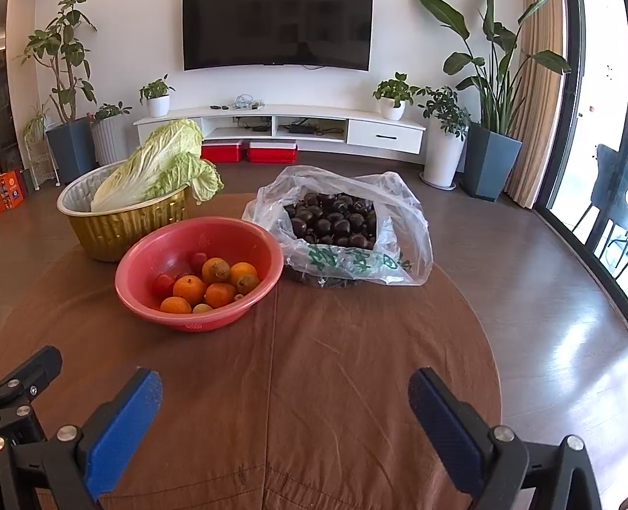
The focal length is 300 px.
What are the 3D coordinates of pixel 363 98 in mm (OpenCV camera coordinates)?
(395, -1194, 2042)

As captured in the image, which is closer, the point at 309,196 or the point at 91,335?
the point at 91,335

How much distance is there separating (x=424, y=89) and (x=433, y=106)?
0.481 ft

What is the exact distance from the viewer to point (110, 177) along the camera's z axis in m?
0.392

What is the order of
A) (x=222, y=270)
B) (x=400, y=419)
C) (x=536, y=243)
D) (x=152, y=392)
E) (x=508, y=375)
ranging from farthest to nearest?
(x=536, y=243)
(x=508, y=375)
(x=222, y=270)
(x=400, y=419)
(x=152, y=392)

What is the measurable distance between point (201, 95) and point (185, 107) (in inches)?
5.97

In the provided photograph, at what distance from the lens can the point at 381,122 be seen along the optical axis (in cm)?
186.4

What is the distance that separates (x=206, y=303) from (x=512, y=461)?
0.321 metres

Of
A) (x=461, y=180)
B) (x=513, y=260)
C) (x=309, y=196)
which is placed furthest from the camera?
(x=461, y=180)

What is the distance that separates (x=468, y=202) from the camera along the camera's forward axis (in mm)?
1975

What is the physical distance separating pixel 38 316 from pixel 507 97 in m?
2.577

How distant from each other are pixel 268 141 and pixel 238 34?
34.67 inches

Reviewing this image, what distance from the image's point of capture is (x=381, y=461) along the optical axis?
8.05 inches

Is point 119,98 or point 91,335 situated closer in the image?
point 91,335

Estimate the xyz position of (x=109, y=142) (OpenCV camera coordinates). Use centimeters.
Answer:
(-152.5, -91.2, 178.8)

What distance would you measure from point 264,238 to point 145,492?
1.004 ft

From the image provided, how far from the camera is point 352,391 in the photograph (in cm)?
26.4

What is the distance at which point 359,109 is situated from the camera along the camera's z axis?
6.878 feet

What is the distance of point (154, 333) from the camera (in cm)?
29.2

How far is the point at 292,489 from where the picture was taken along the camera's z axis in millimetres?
180

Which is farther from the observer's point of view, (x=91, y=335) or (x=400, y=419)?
(x=91, y=335)

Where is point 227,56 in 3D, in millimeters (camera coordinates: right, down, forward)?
(-578, -1471, 1772)

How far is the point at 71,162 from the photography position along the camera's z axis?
1772mm
